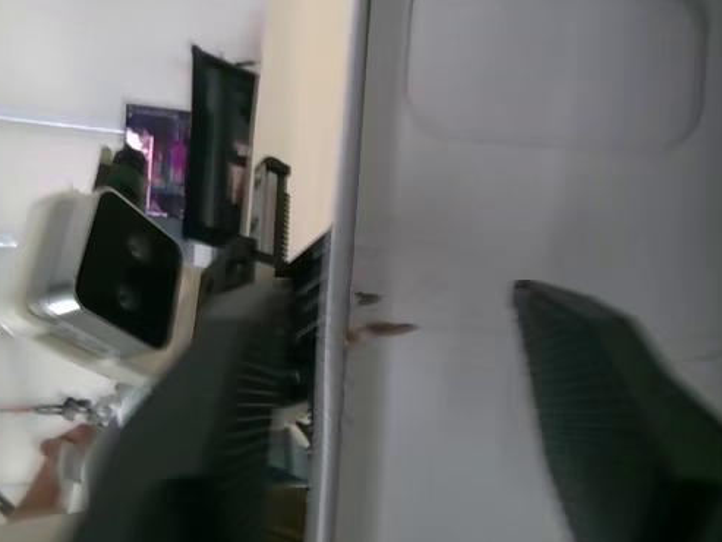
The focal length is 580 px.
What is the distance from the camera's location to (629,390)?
6.8 cm

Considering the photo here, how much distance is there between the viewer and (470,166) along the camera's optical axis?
123mm

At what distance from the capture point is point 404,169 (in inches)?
4.89

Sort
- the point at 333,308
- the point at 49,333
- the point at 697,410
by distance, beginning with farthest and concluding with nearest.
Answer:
the point at 49,333
the point at 333,308
the point at 697,410

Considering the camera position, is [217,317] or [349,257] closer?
[217,317]

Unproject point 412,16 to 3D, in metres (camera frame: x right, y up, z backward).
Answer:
(0.012, 0.058, -0.128)

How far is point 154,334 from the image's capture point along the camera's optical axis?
0.179 metres

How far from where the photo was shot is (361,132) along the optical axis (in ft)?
0.408

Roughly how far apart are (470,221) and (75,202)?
0.121 m

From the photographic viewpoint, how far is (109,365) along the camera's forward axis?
0.587 ft

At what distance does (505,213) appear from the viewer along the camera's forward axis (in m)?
0.123

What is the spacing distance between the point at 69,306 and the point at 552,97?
134 millimetres

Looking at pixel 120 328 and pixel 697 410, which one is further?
pixel 120 328

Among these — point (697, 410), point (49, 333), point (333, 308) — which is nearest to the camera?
point (697, 410)

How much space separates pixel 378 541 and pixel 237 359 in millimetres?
69

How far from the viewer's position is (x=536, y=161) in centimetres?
12.2

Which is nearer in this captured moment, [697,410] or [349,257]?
[697,410]

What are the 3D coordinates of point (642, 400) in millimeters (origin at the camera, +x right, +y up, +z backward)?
(32, -15, -67)

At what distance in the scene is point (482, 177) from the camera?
0.123 meters

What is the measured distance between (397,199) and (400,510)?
0.064 meters

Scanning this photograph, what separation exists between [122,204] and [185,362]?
0.413 feet

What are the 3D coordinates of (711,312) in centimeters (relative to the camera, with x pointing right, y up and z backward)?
(7.6, -0.9, -12.7)
